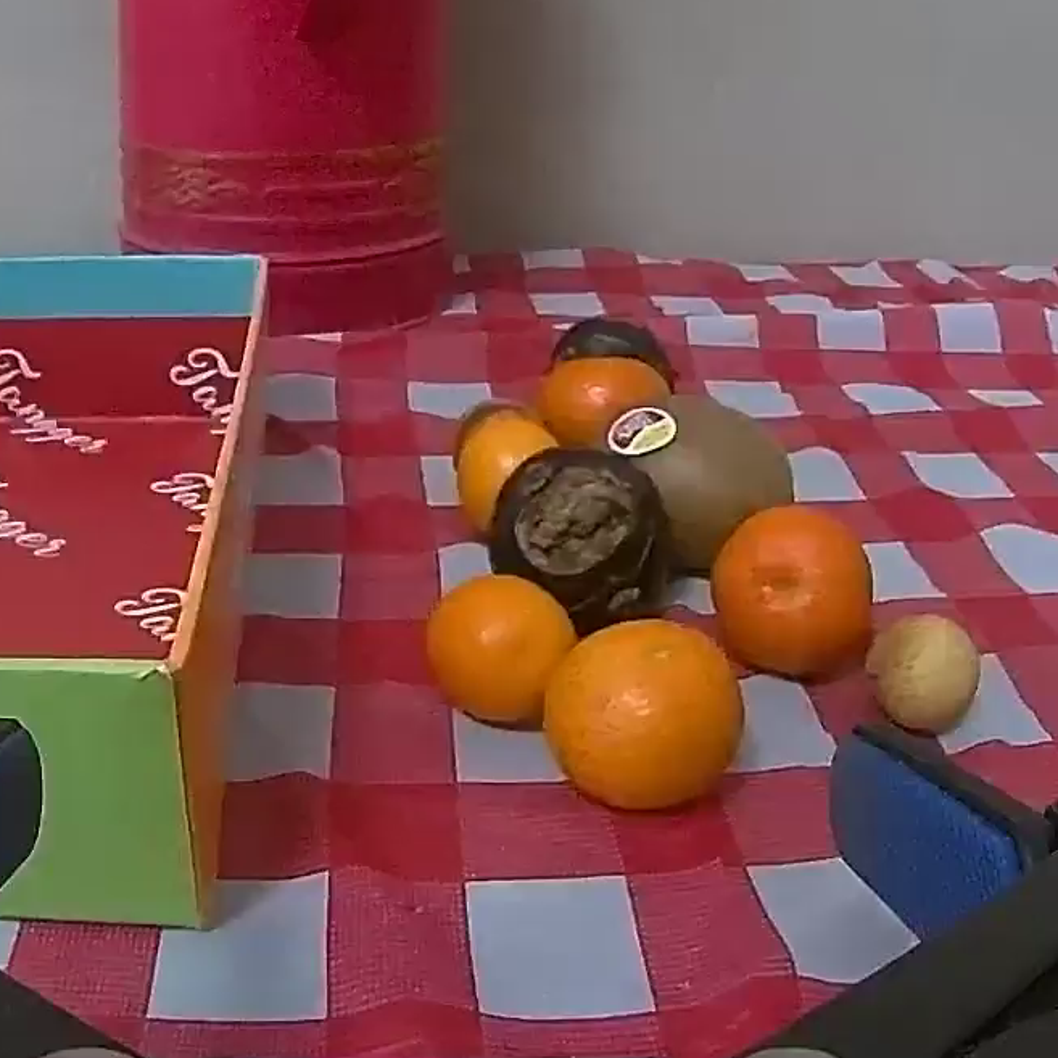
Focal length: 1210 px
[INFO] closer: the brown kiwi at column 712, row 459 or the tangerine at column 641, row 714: the tangerine
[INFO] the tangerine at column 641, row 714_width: 39 mm
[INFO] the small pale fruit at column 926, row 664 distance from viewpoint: 246 mm
